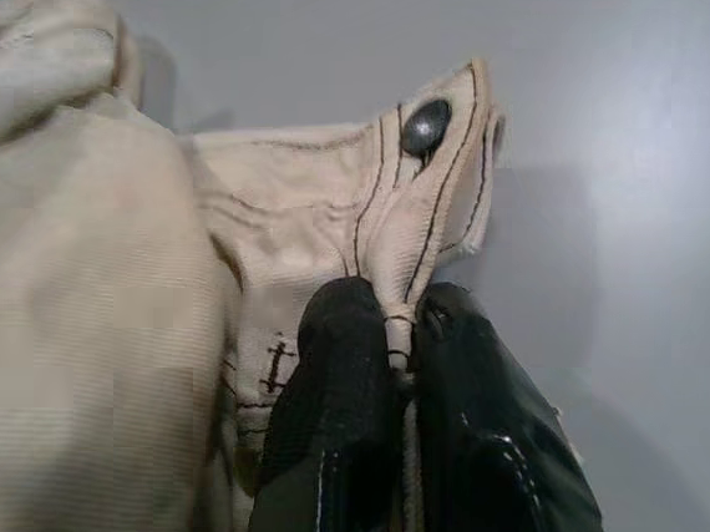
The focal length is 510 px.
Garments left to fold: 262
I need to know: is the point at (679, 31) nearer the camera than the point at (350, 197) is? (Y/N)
N
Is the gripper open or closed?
The gripper is closed, pinching some fabric.
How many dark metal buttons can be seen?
One dark metal button can be seen.
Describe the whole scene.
A black two-fingered gripper is pinching part of a cream-colored garment with dark stitching and a metal button. More of the bunched garment fills the left side, and everything lies on a plain gray surface.
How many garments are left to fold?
There are 262 garments left to fold.
